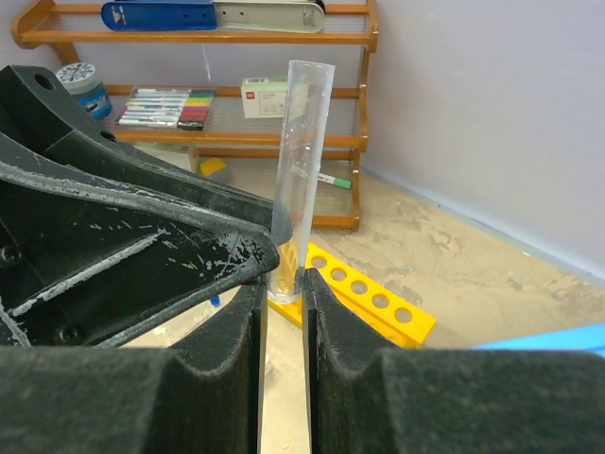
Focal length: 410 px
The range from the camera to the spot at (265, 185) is seventy-six centimetres.
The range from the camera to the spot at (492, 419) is three centimetres.
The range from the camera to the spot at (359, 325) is nine centimetres.
